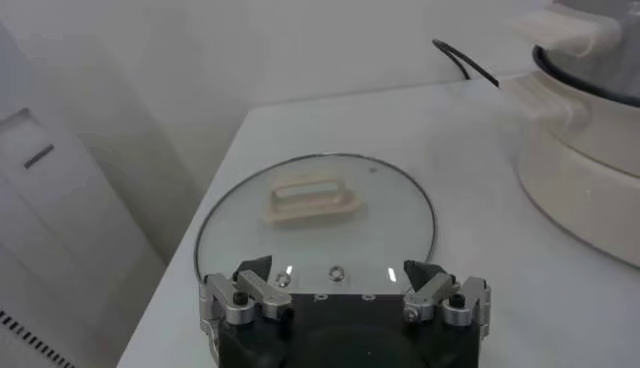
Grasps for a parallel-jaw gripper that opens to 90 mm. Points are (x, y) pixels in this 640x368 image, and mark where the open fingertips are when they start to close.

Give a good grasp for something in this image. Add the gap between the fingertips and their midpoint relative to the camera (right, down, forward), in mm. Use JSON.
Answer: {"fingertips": [[309, 291], [365, 265]], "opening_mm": 63, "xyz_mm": [16, 92, 325]}

